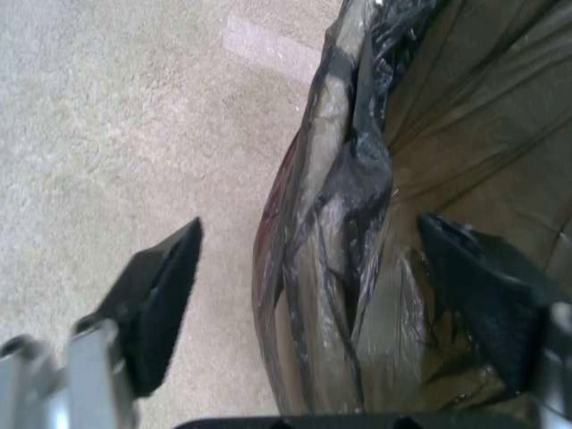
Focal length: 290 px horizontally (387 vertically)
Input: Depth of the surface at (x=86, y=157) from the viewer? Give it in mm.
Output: 318 mm or so.
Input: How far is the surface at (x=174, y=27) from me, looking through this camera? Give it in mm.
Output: Maybe 366 mm.
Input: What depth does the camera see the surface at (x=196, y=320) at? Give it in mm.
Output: Somewhere near 309 mm.
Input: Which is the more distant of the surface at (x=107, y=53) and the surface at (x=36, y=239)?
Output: It's the surface at (x=107, y=53).
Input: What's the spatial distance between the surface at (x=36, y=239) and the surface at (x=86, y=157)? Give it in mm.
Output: Just about 79 mm.
